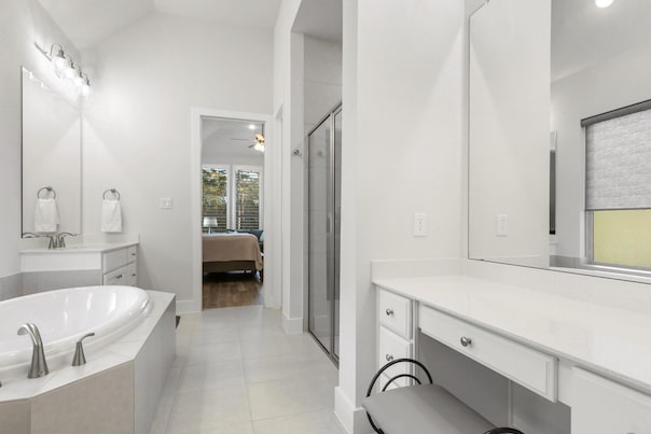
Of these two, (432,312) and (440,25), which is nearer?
(432,312)

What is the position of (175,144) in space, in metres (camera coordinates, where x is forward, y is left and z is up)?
(3.61, 1.62, 0.78)

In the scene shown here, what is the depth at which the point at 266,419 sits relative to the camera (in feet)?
5.46

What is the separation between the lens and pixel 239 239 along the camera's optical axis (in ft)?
17.3

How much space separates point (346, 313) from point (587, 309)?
968mm

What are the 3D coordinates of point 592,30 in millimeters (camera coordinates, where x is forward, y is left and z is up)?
(1222, -979, 684)

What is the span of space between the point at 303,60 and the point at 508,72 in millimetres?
1945

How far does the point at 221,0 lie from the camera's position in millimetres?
3340

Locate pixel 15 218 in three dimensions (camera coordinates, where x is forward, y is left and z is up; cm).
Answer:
(237, 219, -1)

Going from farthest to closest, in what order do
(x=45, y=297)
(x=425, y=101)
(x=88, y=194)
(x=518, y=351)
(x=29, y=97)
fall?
1. (x=88, y=194)
2. (x=29, y=97)
3. (x=45, y=297)
4. (x=425, y=101)
5. (x=518, y=351)

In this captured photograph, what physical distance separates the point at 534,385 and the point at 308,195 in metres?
2.38

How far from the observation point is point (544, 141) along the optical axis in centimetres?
138

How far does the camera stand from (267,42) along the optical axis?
3858 millimetres

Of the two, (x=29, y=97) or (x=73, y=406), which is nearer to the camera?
(x=73, y=406)

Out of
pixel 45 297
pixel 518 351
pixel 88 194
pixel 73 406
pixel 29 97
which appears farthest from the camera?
pixel 88 194

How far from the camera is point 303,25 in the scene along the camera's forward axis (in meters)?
2.90

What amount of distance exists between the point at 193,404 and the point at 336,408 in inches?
30.7

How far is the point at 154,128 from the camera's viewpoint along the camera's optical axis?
3546mm

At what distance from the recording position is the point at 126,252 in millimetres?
3159

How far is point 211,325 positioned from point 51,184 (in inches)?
72.0

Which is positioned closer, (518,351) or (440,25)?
(518,351)

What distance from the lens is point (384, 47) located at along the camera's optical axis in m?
1.58

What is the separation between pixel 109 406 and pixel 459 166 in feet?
6.12
